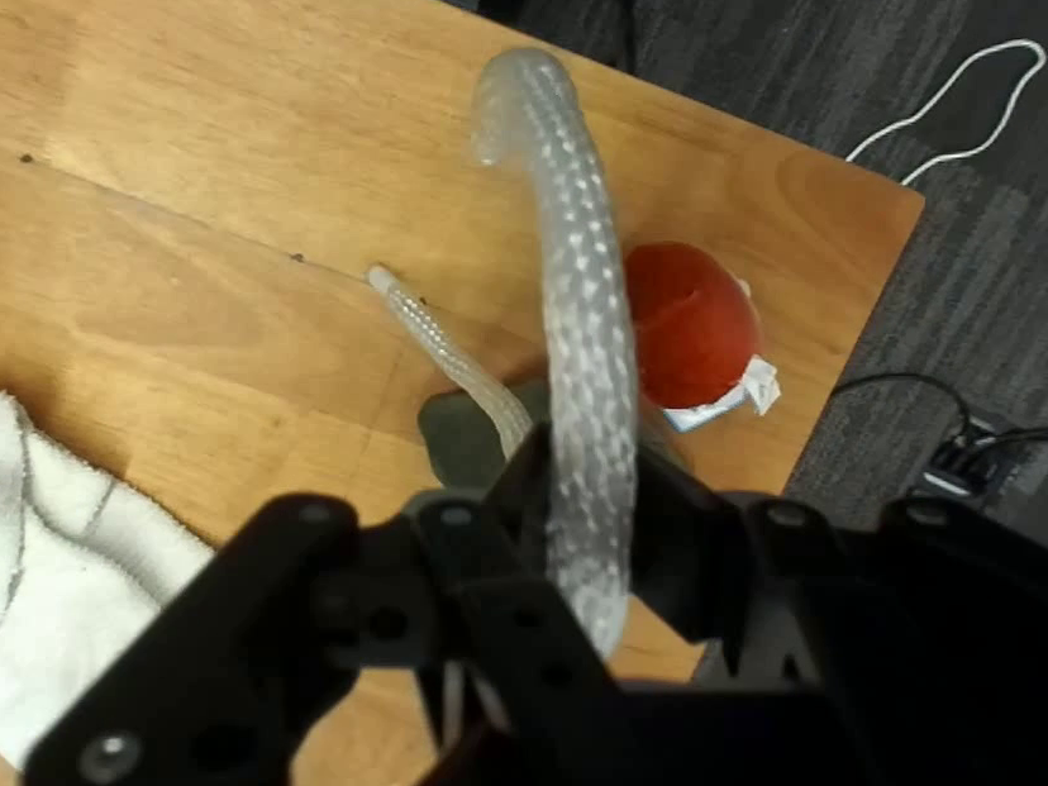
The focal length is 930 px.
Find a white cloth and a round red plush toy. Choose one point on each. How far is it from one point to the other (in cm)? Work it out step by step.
White cloth: pixel (37, 560), depth ≈ 48.1 cm
Round red plush toy: pixel (695, 319), depth ≈ 42.2 cm
Offset across the image ≈ 34.5 cm
Depth offset = 48.1 − 42.2 = 5.9 cm
Straight-line distance = √(offset across the image² + depth offset²) = √(34.5² + 5.9²) = 35.0 cm
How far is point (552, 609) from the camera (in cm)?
9.9
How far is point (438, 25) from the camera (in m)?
0.46
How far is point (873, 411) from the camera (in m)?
1.63
